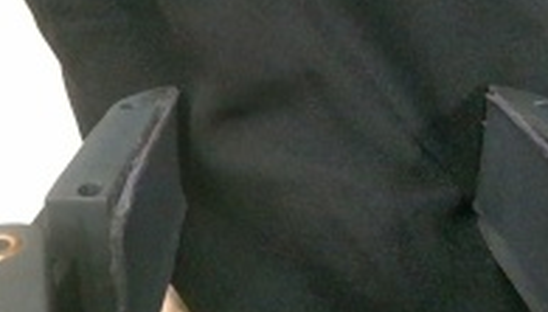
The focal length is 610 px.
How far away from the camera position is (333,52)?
0.122 meters

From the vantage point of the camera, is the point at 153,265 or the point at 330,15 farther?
the point at 330,15

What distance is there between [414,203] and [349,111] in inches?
0.87

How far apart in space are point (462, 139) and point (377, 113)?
0.056 ft

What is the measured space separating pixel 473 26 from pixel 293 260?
59mm

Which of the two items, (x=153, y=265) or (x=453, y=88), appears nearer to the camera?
(x=153, y=265)

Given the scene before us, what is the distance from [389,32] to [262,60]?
27 mm

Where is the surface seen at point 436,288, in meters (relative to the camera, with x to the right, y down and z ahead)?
(0.028, 0.022, 0.106)

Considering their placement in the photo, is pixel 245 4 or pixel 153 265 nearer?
pixel 153 265

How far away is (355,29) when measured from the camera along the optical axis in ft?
0.405

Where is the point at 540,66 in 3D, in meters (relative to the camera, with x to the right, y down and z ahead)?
(0.056, -0.019, 0.126)

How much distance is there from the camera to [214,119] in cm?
12.6

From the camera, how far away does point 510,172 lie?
0.094 meters

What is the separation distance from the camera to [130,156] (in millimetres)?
82

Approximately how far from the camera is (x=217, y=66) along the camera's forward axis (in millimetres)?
123

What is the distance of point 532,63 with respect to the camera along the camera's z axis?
125 mm

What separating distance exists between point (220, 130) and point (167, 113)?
3.0cm

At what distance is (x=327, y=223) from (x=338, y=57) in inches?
1.33

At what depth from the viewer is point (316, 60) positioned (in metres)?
0.120

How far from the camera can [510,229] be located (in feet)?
0.308

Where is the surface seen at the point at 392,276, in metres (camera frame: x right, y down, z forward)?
(0.020, 0.020, 0.107)
